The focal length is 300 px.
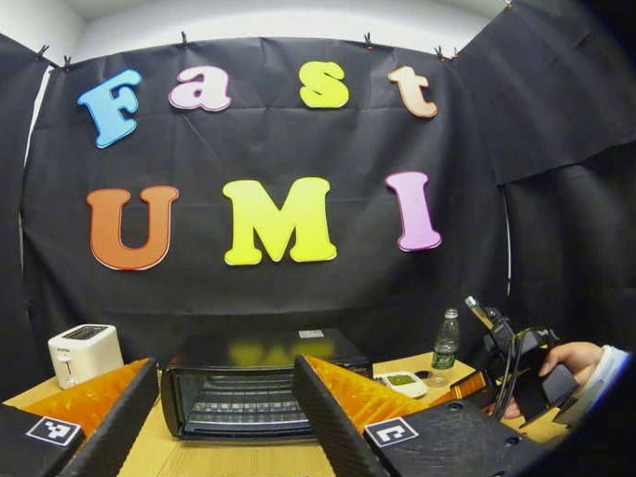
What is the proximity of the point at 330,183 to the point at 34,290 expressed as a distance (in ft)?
3.39

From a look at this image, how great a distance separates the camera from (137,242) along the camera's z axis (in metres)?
0.74

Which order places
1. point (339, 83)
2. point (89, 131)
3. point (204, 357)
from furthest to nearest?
point (339, 83) > point (89, 131) > point (204, 357)

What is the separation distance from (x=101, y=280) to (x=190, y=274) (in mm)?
281

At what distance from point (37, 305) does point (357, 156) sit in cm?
118.1

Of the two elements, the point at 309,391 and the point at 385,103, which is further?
the point at 385,103

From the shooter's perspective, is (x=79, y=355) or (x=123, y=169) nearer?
(x=79, y=355)

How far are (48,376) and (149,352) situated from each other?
0.44 meters

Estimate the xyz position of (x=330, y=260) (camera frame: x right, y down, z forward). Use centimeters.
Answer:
(3.6, 7.0, 84.7)

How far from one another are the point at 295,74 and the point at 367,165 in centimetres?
44.1

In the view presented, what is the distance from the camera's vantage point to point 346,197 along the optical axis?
89.3 centimetres

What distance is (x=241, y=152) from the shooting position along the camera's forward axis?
0.84 meters

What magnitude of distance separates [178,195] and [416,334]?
0.89 metres

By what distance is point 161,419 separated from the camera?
0.41 m

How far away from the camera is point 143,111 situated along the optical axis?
0.78m

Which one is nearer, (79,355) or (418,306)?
(79,355)

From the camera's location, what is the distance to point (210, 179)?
32.09 inches

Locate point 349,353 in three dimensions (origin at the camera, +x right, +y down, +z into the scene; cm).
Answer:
(6.1, 20.7, 45.0)

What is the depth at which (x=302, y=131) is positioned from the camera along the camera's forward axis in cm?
89.0

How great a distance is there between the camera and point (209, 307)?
2.493ft

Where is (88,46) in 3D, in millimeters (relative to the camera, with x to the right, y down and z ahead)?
(-1043, -1142, 851)

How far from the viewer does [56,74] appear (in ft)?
2.16

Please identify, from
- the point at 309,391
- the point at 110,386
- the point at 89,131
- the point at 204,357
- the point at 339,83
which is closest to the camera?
the point at 110,386
